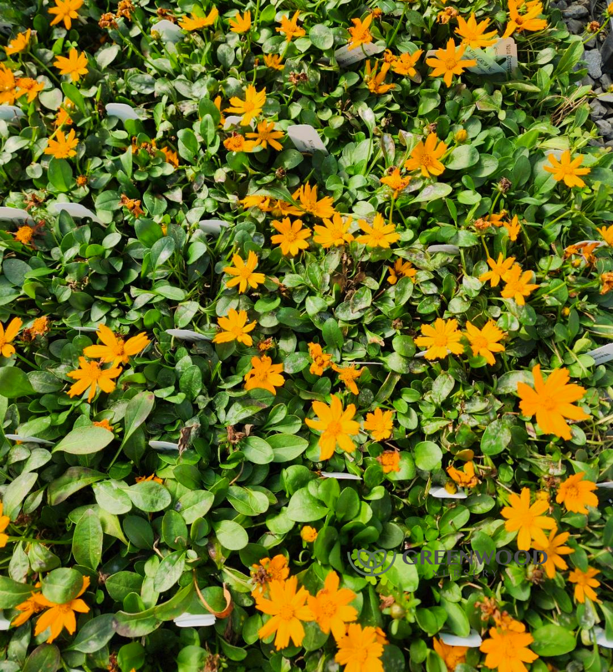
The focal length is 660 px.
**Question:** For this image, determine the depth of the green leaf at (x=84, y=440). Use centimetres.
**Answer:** Approximately 38.6cm.

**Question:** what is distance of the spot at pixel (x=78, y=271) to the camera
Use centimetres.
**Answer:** Roughly 43.3cm from the viewpoint.

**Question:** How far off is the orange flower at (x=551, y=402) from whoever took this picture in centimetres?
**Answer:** Close to 35.4cm.

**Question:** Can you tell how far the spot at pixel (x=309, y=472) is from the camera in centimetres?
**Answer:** Somewhere near 38.9cm.

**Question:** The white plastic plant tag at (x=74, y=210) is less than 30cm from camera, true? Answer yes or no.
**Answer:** No.

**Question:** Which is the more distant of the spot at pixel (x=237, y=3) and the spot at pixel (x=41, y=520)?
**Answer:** The spot at pixel (x=237, y=3), I'd say.

